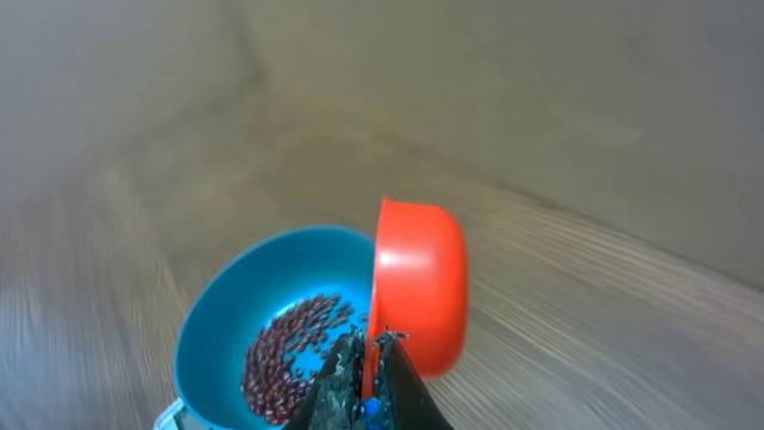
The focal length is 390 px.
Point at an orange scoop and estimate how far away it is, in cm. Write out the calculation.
Pixel: (420, 255)
Opposite edges: (372, 298), (466, 307)
Span in the image = √((466 − 372)² + (307 − 298)²) = 94 px
True span ≈ 3.0 cm
Depth = focal length × true span / span in the image = 390 × 3.0 / 94 = 12.4 cm
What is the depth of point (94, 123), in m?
0.832
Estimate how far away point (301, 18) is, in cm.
64.4
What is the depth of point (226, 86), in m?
0.943
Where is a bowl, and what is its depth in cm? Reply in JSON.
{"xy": [314, 260], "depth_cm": 35.1}
